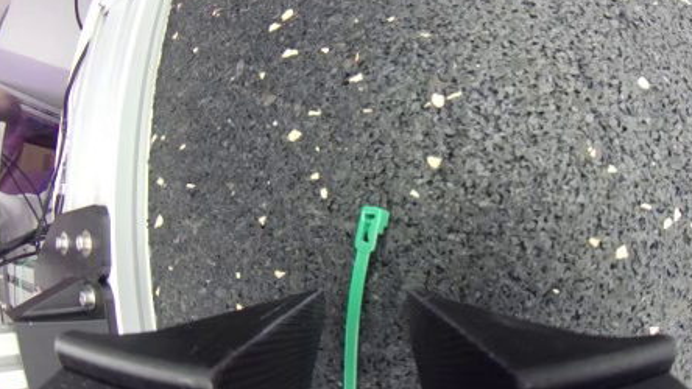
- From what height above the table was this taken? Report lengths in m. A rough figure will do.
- Approx. 0.11 metres
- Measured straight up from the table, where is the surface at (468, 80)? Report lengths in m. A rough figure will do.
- Approx. 0.00 metres
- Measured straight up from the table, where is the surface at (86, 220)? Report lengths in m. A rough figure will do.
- Approx. 0.03 metres
